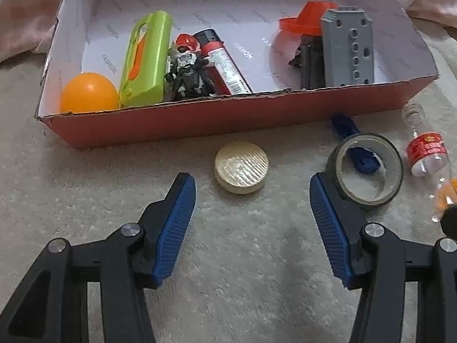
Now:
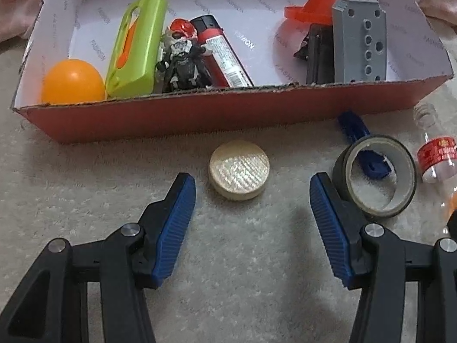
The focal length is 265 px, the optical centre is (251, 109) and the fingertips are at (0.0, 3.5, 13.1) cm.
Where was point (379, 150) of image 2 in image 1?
[368, 146]
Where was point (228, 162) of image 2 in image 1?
[231, 160]
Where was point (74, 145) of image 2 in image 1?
[90, 150]
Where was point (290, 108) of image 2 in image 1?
[286, 111]
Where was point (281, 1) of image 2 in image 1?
[276, 13]
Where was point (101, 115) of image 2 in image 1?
[116, 122]
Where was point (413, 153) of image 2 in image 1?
[402, 149]
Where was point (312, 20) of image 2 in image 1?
[303, 32]
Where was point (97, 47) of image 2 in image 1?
[108, 61]
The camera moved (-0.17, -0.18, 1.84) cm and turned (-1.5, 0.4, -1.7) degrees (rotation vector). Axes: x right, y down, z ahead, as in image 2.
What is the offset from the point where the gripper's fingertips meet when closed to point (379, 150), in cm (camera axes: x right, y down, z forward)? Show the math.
Match in image 1: (368, 146)
Lens distortion: too large to triangulate
Depth ≈ 14.2 cm
Right of the camera ≈ 7.6 cm
Down from the camera ≈ 2.4 cm
From the fingertips = (right, down, depth) − fingertips = (7.6, 2.4, 14.2) − (0.0, 3.5, 13.1) = (7.6, -1.1, 1.1) cm
Would closing now pinch that exact spot? no
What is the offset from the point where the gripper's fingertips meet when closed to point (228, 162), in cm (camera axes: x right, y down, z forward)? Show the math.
Match in image 1: (231, 160)
Lens distortion: small
Corrected for the turn = (231, 160) rotated by (1.5, -0.4, 1.7) degrees = (228, 152)
Shift in y = 152 − 162 = -10 px
Pixels from centre = 152 − 109 = 43 px
Depth = (focal length × move down − pixels from centre × move ahead) / shift = (265 × (-0.18) − 43 × 1.84) / (-10) = (-47.7 − 79.12) / (-10) = -126.82 / (-10) = 12.7 cm
Right of the camera = (x − centre x) × depth / focal length = (228 − 251) × 12.7 / 265 = -1.1 cm
Down from the camera = (y − centre y) × depth / focal length = (162 − 109) × 12.7 / 265 = 2.5 cm
From the fingertips = (right, down, depth) − fingertips = (-1.1, 2.5, 12.7) − (0.0, 3.5, 13.1) = (-1.1, -1.0, -0.4) cm
Would closing now pinch that exact spot? yes
